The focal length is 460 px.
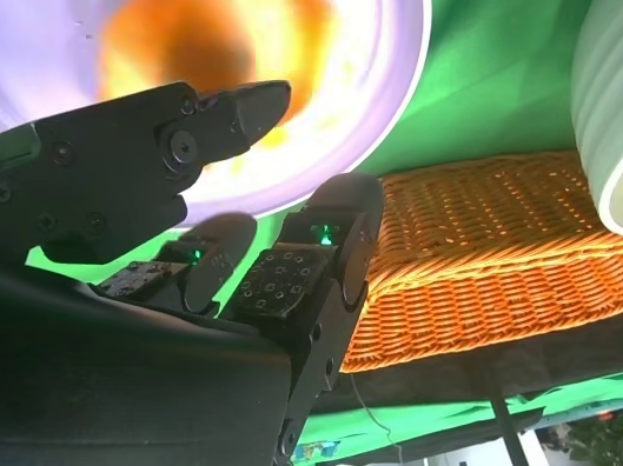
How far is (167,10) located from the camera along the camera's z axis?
16.6cm

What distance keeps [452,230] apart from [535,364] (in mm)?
722

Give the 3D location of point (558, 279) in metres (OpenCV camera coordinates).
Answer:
(0.227, 0.043, 0.423)

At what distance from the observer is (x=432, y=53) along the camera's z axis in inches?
8.33

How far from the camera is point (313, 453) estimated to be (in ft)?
3.111

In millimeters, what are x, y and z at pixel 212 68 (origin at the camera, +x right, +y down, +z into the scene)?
(-41, -68, 189)

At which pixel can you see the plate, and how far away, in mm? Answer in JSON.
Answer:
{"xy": [393, 99], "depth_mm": 209}

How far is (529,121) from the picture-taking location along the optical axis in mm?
277

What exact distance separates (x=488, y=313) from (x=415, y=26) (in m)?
0.300

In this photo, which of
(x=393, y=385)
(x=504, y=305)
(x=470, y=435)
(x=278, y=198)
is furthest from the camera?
(x=470, y=435)

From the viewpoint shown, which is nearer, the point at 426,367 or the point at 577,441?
the point at 426,367

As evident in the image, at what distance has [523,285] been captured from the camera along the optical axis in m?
0.420

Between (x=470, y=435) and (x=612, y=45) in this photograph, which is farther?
(x=470, y=435)

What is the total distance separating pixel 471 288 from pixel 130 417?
38.5cm

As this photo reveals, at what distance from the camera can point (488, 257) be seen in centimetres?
23.9

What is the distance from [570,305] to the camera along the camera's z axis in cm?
41.9

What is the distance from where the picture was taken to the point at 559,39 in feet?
0.731

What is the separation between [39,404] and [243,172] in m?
0.195
